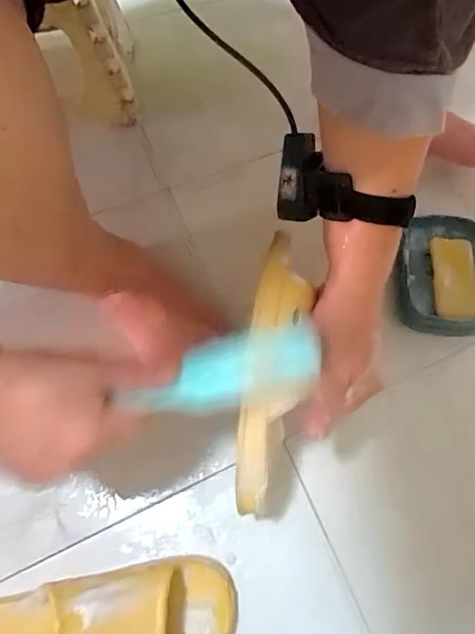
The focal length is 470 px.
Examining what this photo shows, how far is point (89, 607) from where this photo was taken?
14.16 inches

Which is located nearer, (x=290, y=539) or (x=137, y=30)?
(x=290, y=539)

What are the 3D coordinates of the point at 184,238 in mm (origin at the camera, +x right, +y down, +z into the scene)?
(-58, -100, 567)

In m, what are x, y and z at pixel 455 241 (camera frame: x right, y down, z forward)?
(0.246, -0.087, 0.488)

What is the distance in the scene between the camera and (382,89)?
262mm

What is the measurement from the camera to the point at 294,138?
14.06 inches

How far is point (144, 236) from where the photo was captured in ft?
1.836

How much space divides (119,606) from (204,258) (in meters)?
0.334

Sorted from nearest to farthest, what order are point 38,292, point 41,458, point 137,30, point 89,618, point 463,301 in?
point 41,458 < point 89,618 < point 463,301 < point 38,292 < point 137,30

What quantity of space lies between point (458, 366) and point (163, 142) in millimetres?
476

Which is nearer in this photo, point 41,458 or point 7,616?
point 41,458

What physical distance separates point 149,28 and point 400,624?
78.7 cm

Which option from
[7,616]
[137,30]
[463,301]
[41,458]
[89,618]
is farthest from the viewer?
[137,30]

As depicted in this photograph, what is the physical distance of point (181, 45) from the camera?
691 mm

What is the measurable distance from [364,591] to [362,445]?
11.7cm

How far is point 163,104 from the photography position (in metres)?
0.663

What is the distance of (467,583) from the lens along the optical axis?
403mm

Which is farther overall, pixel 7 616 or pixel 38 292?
pixel 38 292

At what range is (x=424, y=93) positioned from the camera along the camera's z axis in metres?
0.266

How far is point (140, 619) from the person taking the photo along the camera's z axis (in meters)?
0.366

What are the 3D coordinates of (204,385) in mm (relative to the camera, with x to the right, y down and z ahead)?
(-19, 45, 350)

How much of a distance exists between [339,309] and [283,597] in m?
0.249

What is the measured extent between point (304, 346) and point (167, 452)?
0.150 m
